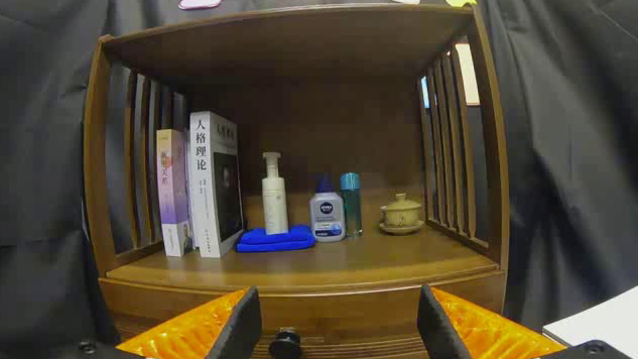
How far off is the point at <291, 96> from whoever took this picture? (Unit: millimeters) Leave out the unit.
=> 711
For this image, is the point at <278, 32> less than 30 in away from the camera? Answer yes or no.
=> Yes
